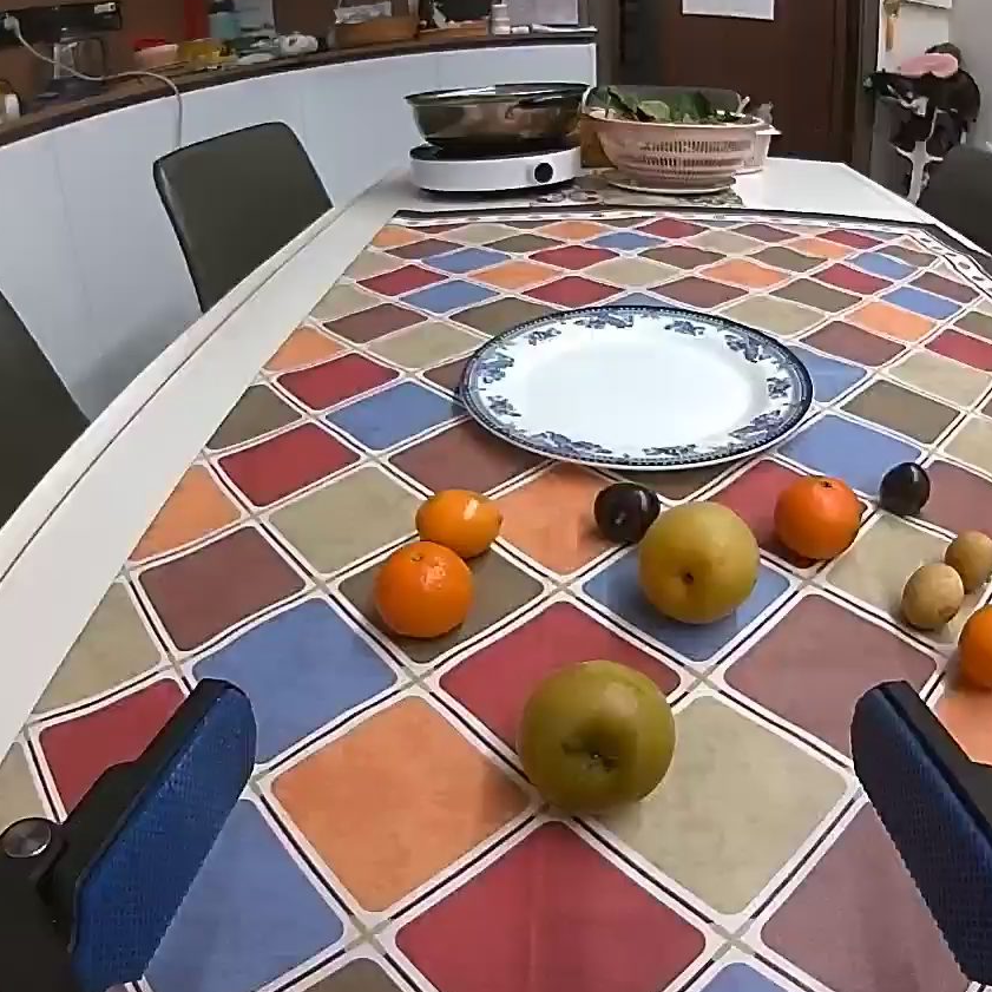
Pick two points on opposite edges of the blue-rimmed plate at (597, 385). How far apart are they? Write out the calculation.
Physical span ~ 21.6 cm
Edges: (463, 382), (812, 391)
Span in the image = sqrt((812 - 463)**2 + (391 - 382)**2) = 349 px
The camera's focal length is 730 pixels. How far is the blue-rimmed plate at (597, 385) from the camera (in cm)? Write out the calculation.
Distance = focal length * physical span / span in the image = 730 * 21.6 / 349 = 45.2 cm
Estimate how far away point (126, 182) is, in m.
1.11
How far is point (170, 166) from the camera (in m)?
0.83
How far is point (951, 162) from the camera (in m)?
0.94
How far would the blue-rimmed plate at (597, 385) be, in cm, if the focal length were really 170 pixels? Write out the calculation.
Distance = focal length * physical span / span in the image = 170 * 21.6 / 349 = 10.5 cm
